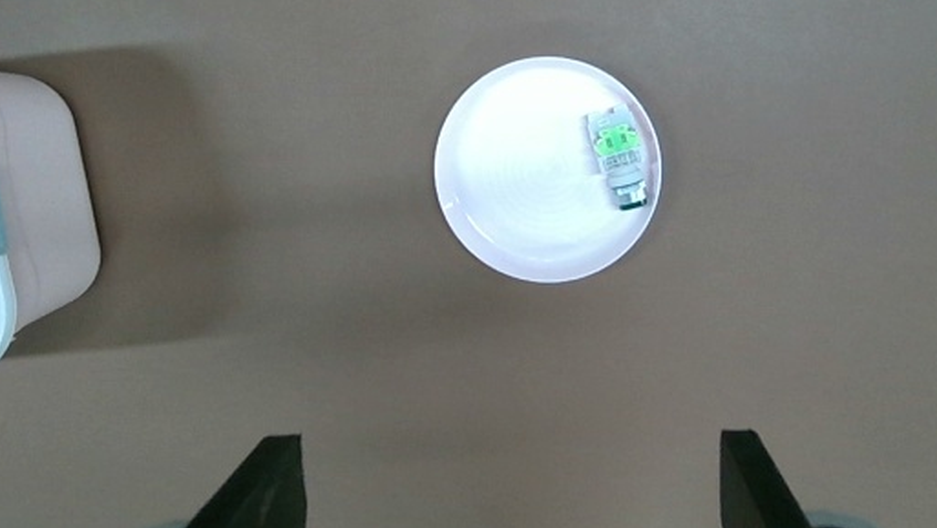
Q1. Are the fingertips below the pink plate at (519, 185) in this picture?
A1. yes

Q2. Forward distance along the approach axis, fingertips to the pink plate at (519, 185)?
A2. 42.7 centimeters

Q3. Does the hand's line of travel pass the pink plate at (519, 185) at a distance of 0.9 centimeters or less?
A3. no

